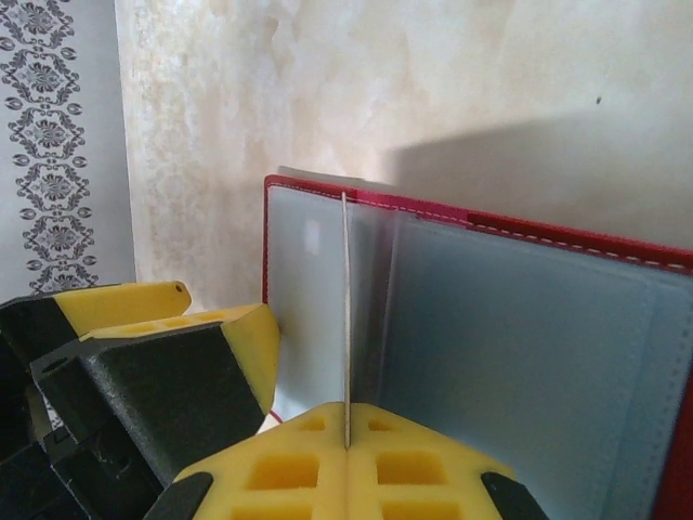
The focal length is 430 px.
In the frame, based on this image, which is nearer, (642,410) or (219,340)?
(642,410)

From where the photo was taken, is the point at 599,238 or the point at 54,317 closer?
the point at 599,238

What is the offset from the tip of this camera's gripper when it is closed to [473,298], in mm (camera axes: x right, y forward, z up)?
(29, 5, 28)

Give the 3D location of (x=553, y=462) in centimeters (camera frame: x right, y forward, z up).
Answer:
(4.2, 8.5, -4.0)

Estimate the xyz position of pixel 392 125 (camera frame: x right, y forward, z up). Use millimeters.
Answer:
(13, 119, 39)

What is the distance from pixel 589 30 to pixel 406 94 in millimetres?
47

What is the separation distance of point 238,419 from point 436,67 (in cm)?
11.5

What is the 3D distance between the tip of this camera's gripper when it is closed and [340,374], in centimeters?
5.5

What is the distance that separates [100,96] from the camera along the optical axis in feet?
1.624

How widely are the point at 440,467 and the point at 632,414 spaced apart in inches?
1.38

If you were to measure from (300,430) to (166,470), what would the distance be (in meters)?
0.063

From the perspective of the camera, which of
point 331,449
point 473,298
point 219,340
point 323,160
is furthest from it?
point 323,160

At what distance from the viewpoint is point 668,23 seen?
6.6 cm

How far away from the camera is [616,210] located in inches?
2.92

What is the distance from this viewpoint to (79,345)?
0.384ft

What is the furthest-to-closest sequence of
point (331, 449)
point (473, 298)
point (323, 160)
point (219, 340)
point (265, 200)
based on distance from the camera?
point (265, 200), point (323, 160), point (219, 340), point (473, 298), point (331, 449)

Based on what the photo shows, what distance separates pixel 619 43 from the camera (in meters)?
0.071

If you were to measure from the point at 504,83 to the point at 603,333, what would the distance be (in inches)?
2.12

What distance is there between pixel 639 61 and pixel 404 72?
0.057 m

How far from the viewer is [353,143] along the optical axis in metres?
0.134

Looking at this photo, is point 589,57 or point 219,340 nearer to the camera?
point 589,57

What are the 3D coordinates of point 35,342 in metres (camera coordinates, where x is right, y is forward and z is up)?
(-0.145, 0.196, -0.036)

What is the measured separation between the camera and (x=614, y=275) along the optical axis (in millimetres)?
73

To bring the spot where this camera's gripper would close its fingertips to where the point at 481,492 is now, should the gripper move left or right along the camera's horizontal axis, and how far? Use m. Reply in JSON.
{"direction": "right", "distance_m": 0.018}

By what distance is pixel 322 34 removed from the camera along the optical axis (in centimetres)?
14.1

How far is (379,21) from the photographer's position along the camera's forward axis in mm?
118

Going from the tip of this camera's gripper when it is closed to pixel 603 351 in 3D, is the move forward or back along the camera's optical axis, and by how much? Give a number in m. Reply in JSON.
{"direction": "back", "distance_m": 0.018}
